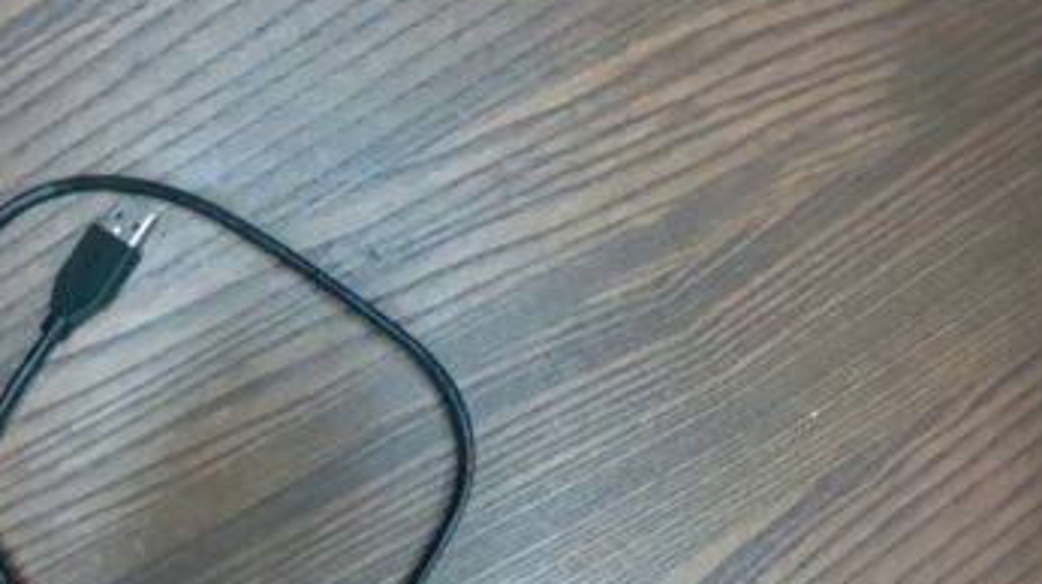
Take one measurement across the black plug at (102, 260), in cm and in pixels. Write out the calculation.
True span ~ 3.7 cm
Edge pixels: (60, 324), (128, 221)
Span in pixels = sqrt((128 - 60)**2 + (324 - 221)**2) = 123 px
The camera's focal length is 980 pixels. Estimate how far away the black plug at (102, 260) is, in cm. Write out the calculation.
Distance = focal length * true span / span in pixels = 980 * 3.7 / 123 = 29.5 cm
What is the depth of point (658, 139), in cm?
32.9
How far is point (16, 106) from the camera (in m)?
0.295
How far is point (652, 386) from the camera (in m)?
0.333
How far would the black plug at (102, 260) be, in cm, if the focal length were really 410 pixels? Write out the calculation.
Distance = focal length * true span / span in pixels = 410 * 3.7 / 123 = 12.3 cm
